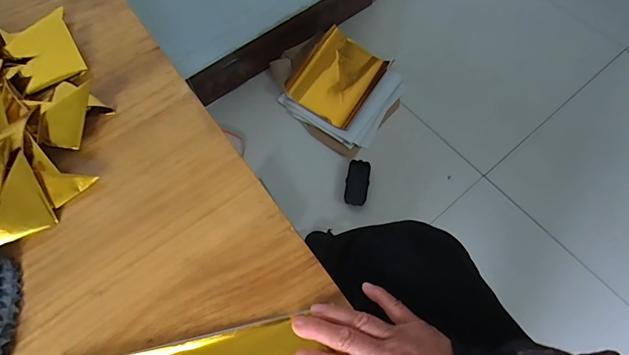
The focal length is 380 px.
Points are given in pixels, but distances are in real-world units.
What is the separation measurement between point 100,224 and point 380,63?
2.589ft

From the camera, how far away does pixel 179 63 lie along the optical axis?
82.6 centimetres

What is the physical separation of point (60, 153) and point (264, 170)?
0.53 metres

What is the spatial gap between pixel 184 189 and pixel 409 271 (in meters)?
0.25

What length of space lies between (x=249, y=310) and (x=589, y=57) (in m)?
1.21

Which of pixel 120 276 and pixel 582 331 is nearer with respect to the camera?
pixel 120 276

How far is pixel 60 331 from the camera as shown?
334 millimetres

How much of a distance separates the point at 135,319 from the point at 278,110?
698 millimetres

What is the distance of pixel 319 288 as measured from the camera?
34.6 cm

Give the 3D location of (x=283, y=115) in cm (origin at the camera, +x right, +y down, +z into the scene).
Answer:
(-8.0, -15.8, 96.1)

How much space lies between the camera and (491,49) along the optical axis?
125.7cm

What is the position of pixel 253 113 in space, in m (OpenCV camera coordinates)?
(-0.156, -0.164, 0.957)

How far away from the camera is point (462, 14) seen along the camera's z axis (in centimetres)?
119.0

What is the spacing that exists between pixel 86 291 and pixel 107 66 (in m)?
0.27

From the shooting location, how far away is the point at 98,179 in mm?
388

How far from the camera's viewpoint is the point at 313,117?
941mm

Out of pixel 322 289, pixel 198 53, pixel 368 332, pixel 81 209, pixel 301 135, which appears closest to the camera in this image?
pixel 368 332

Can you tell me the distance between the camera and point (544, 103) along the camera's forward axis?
1.28 m

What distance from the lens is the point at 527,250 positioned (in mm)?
889

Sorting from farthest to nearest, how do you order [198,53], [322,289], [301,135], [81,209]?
[301,135] → [198,53] → [81,209] → [322,289]

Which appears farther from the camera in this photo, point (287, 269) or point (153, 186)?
point (153, 186)

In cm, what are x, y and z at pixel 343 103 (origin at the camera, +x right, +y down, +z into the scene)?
(7.2, -18.5, 93.7)
